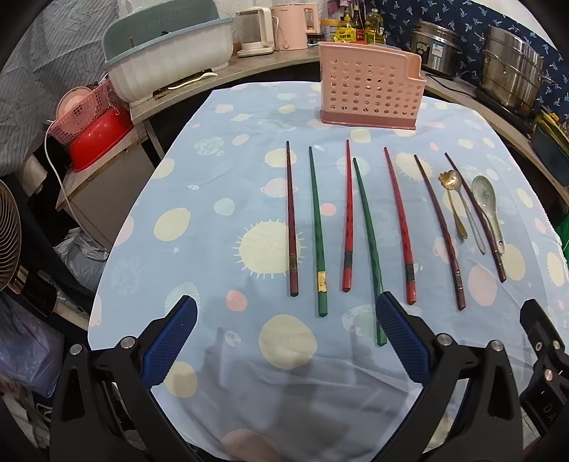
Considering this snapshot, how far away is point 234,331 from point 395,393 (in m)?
0.148

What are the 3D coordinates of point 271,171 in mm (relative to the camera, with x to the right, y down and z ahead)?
(-17, -79, 286)

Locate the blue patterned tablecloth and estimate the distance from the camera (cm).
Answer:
(213, 231), 23.6 cm

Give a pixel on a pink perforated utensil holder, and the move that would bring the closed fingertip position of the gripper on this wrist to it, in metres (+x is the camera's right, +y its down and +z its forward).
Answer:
[370, 89], offset (0.139, -0.265, 0.151)

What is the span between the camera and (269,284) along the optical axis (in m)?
0.195

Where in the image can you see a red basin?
(99, 139)

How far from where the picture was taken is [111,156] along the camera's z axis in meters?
0.443

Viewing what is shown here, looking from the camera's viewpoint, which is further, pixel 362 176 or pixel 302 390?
pixel 362 176

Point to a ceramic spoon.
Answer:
(489, 210)

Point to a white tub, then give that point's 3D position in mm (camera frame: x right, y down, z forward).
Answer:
(170, 60), at (-313, -469, 402)

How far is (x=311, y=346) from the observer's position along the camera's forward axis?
0.520ft

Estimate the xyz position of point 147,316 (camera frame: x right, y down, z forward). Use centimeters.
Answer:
(-14.0, 8.7, 17.8)

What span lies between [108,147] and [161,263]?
546 millimetres

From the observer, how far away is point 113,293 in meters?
0.190

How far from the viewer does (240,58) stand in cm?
63.2

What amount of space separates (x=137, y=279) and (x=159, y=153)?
1.537 feet

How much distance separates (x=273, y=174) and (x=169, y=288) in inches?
7.40

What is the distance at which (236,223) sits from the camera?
0.786 ft

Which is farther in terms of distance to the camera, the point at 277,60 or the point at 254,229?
the point at 277,60

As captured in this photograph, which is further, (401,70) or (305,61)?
(305,61)

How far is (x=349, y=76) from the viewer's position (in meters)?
0.269

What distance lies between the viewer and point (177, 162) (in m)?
0.317

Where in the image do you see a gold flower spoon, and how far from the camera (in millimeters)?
[452,202], 228 millimeters
